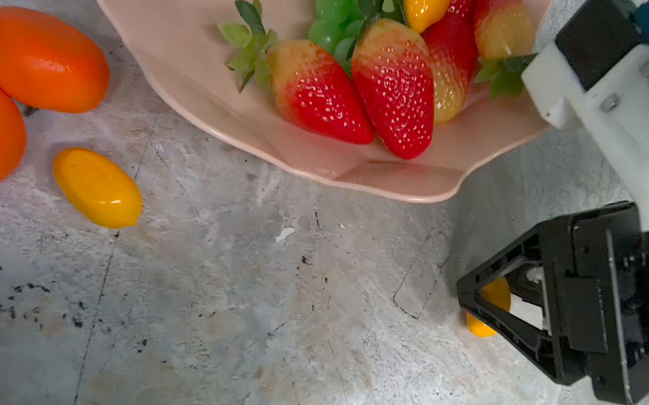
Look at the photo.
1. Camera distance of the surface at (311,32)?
Around 243 mm.
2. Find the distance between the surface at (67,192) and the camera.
I'd say 196 mm.
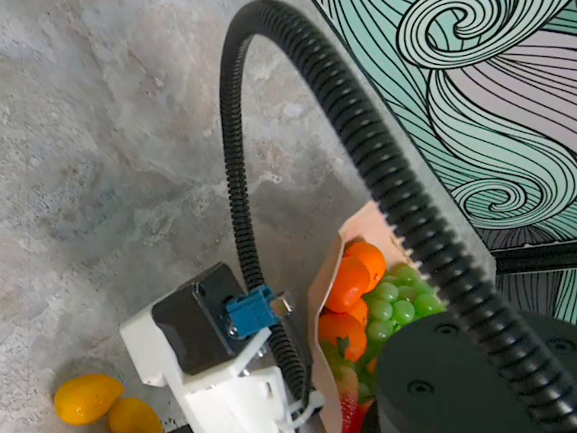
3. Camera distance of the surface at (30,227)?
Around 252 mm.
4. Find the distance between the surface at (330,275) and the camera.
I'd say 402 mm.
